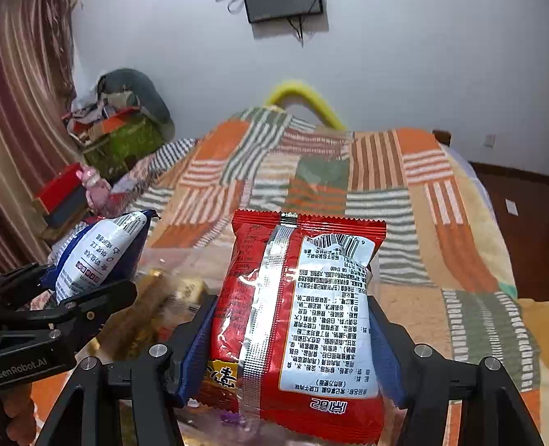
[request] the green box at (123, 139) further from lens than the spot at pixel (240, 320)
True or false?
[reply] true
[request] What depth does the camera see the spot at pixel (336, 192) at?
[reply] 48.9 cm
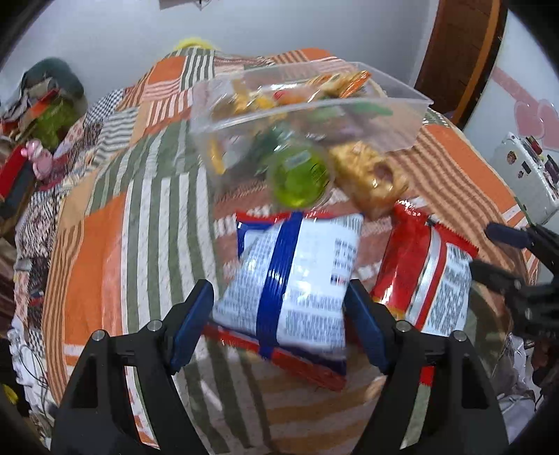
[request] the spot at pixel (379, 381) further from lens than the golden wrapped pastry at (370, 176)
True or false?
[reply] false
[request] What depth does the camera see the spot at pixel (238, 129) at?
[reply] 15.0 cm
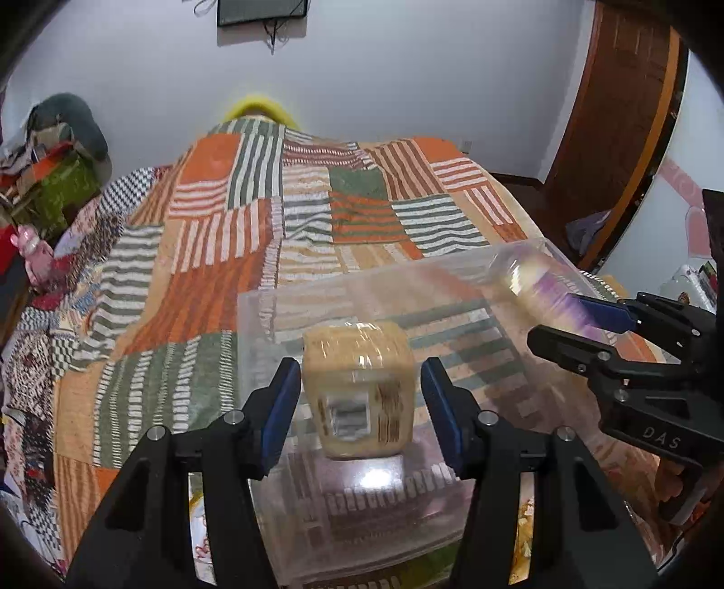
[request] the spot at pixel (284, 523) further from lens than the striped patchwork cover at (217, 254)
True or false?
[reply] false
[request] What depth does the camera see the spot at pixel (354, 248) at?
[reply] 39.2 cm
